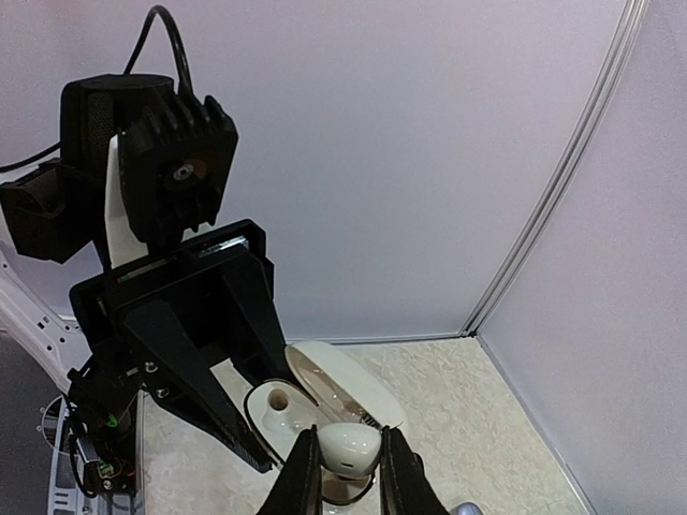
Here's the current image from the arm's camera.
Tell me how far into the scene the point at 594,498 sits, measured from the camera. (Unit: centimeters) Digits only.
48.7
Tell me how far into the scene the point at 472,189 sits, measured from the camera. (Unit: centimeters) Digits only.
62.6
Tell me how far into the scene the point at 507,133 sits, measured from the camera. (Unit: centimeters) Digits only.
57.4
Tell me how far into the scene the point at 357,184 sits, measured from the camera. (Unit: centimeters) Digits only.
55.4
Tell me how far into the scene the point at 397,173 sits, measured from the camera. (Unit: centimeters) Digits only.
56.2
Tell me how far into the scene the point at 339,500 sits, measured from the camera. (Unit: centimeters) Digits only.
9.2
